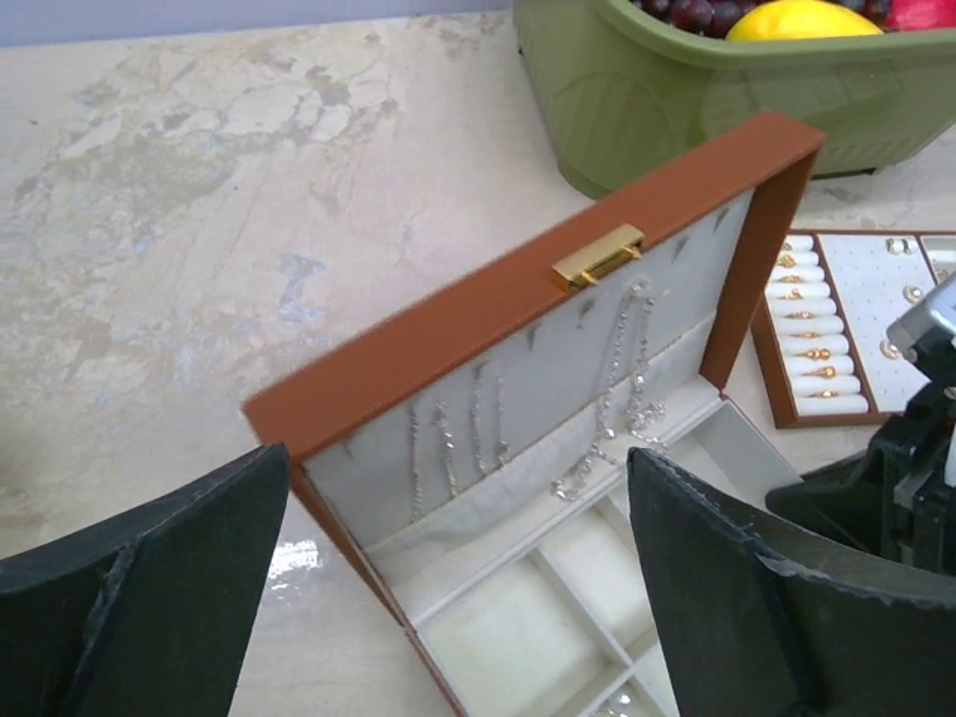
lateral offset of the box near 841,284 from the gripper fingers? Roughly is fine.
280 millimeters right

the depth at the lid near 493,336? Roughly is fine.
192 millimeters

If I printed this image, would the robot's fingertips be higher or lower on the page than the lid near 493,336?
lower

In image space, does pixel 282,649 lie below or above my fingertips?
below

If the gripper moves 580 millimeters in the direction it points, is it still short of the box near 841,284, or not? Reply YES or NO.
NO

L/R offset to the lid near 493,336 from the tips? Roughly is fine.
11 millimeters right

